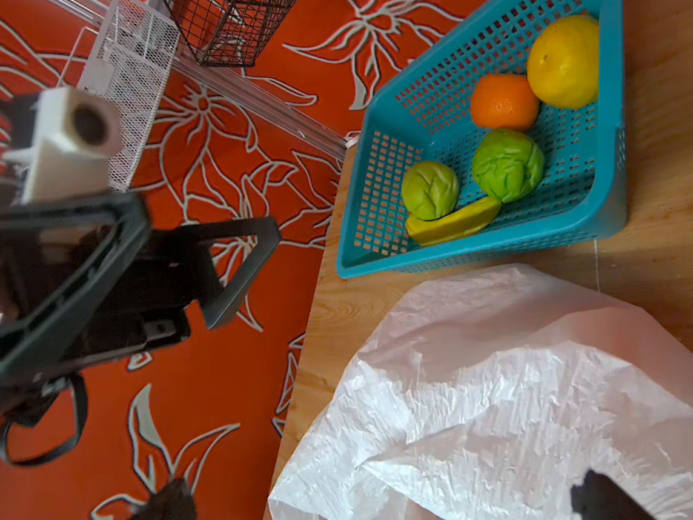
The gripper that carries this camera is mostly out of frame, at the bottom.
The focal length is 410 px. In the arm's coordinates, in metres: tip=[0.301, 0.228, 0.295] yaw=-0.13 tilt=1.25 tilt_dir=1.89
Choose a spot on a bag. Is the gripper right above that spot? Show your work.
Bag: pixel (513, 382)
Going straight down, the gripper lands at: (676, 512)
Offset right in the image: about -0.062 m
Offset up in the image: about 0.065 m
Image right, in the arm's axes = (cos(yaw), sin(yaw)) = (cos(-0.13), sin(-0.13)) = (0.992, -0.130)
Image up, in the arm's axes = (-sin(yaw), cos(yaw)) = (0.130, 0.992)
Move = offset right * image right + offset up * image up = -0.062 * (0.992, -0.130) + 0.065 * (0.130, 0.992) = (-0.053, 0.073) m
Target = tip + move = (0.301, 0.228) + (-0.053, 0.073) = (0.248, 0.301) m
Length of the move = sqrt((-0.053)^2 + 0.073^2) = 0.090 m
Lined up (within 0.02 m)? 0.090 >= 0.02, so no
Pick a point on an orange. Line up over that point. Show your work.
Orange: pixel (505, 104)
Going straight down, the gripper lands at: (676, 512)
Offset right in the image: about -0.061 m
Offset up in the image: about 0.353 m
Image right, in the arm's axes = (cos(yaw), sin(yaw)) = (cos(-0.13), sin(-0.13)) = (0.992, -0.130)
Image up, in the arm's axes = (-sin(yaw), cos(yaw)) = (0.130, 0.992)
Move = offset right * image right + offset up * image up = -0.061 * (0.992, -0.130) + 0.353 * (0.130, 0.992) = (-0.015, 0.358) m
Target = tip + move = (0.301, 0.228) + (-0.015, 0.358) = (0.286, 0.586) m
Length of the move = sqrt((-0.015)^2 + 0.358^2) = 0.358 m
Lined up before moving (within 0.02 m)? 0.358 >= 0.02, so no
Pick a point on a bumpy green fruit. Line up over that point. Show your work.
Bumpy green fruit: pixel (509, 157)
Going straight down, the gripper lands at: (676, 512)
Offset right in the image: about -0.071 m
Offset up in the image: about 0.287 m
Image right, in the arm's axes = (cos(yaw), sin(yaw)) = (cos(-0.13), sin(-0.13)) = (0.992, -0.130)
Image up, in the arm's axes = (-sin(yaw), cos(yaw)) = (0.130, 0.992)
Move = offset right * image right + offset up * image up = -0.071 * (0.992, -0.130) + 0.287 * (0.130, 0.992) = (-0.033, 0.294) m
Target = tip + move = (0.301, 0.228) + (-0.033, 0.294) = (0.268, 0.522) m
Length of the move = sqrt((-0.033)^2 + 0.294^2) = 0.296 m
Lined up before moving (within 0.02 m)? 0.296 >= 0.02, so no
